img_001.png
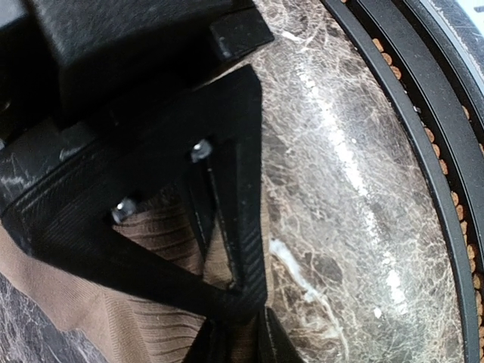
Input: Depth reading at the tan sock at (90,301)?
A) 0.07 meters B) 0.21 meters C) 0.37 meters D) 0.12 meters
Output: D
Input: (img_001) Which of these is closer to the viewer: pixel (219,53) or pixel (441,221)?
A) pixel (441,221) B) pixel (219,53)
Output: B
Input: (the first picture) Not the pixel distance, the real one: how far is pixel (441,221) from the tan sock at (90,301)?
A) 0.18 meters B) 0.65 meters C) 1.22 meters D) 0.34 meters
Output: A
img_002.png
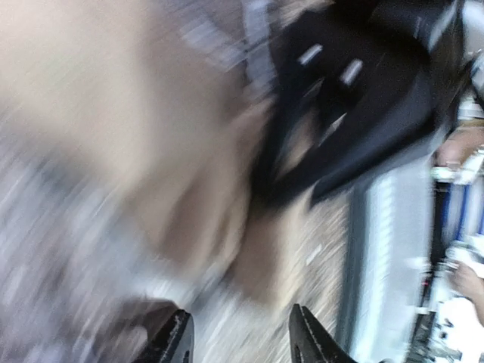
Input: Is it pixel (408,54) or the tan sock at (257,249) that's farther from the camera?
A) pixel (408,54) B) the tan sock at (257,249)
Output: B
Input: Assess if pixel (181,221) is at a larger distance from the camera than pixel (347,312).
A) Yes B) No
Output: B
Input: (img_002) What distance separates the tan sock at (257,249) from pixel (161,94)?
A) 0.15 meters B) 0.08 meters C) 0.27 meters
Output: B
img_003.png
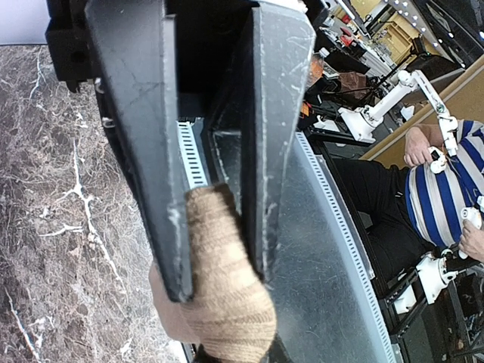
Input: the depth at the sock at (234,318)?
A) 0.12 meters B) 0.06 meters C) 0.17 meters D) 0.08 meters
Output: B
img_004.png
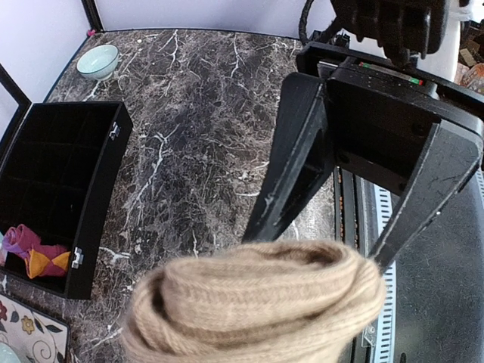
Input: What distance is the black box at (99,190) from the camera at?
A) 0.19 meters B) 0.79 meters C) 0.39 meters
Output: C
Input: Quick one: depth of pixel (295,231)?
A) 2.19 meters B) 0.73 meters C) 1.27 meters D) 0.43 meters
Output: D
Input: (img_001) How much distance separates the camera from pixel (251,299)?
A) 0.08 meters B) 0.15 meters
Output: A
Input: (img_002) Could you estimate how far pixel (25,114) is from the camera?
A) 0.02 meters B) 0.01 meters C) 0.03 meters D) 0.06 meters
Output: D
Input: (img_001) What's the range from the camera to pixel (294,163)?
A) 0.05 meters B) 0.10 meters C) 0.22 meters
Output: B
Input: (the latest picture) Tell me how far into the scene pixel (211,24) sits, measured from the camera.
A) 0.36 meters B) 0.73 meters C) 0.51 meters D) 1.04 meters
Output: B
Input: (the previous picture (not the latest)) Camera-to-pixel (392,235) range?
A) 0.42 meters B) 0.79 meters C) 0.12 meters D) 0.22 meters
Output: B
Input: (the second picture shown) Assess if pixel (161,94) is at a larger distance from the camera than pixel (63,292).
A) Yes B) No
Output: A
